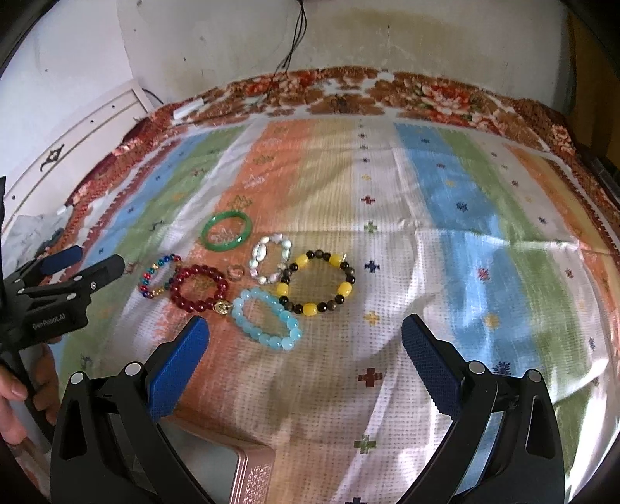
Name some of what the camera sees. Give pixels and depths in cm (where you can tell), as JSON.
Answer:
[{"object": "flowered blanket", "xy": [426, 92], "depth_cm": 59.8}, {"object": "wall", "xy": [426, 42]}, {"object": "metal tin", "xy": [232, 468]}]

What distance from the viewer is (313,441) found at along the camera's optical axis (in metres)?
0.144

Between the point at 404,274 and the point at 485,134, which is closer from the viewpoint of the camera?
the point at 404,274

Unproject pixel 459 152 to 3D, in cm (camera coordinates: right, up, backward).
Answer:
(32.5, 21.9, -40.5)

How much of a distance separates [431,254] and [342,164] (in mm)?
227

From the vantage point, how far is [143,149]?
63.0 centimetres

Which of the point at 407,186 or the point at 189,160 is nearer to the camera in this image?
the point at 407,186

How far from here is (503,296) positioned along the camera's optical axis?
8.01 inches

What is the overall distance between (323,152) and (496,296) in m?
0.375

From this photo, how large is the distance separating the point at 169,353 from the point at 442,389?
0.102m

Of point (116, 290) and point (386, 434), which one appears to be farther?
point (116, 290)

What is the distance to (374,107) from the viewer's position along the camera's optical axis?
0.588 metres

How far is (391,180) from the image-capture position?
34.7cm

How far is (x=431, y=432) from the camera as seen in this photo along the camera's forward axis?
0.132 metres

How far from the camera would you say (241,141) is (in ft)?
1.654

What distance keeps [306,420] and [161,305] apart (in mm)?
209

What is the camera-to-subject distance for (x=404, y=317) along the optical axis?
0.689ft

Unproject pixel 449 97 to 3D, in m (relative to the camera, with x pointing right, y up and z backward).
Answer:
(0.474, 0.529, -0.571)
